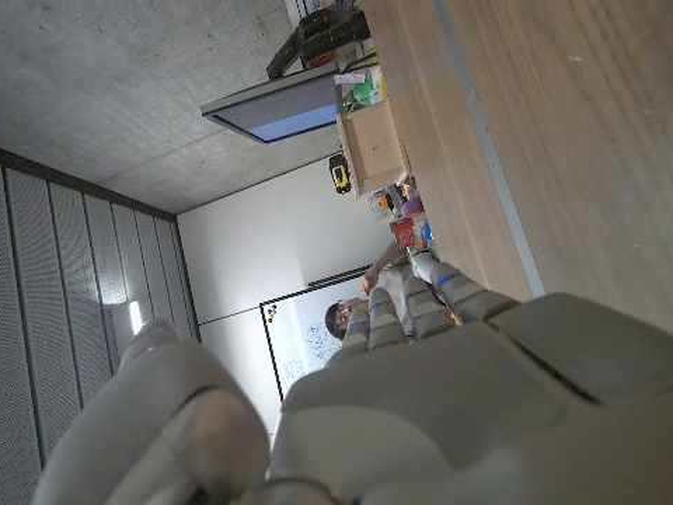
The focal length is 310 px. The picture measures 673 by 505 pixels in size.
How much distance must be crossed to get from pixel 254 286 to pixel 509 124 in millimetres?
2207

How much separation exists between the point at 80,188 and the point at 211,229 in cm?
91.6

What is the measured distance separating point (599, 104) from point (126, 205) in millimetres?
2362

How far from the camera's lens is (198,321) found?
2308 mm

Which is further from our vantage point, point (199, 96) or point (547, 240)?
point (199, 96)

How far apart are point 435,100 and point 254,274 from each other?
210.2 cm

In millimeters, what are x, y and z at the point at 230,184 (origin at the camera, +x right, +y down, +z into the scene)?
(-811, -469, 2284)

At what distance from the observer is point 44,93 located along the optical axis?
1099 mm

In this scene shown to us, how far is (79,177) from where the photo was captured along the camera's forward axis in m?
1.612

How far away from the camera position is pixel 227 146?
1831 mm

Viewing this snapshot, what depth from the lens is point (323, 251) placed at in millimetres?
2240

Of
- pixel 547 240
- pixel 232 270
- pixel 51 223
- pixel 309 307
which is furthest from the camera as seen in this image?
pixel 232 270

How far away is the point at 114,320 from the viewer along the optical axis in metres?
1.588

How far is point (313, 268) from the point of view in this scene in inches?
87.80

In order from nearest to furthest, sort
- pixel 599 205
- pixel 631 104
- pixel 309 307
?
pixel 631 104 → pixel 599 205 → pixel 309 307

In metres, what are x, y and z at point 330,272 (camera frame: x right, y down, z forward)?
(-0.060, 0.136, 2.212)

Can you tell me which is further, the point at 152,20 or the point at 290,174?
the point at 290,174

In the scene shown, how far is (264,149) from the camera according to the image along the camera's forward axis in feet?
6.534

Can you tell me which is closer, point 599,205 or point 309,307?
point 599,205

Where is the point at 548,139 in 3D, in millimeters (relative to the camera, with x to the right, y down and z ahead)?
(117, -58, 194)

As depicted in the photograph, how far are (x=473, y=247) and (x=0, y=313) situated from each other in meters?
1.673

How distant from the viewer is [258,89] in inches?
31.06

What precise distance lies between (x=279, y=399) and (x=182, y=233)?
1430 mm
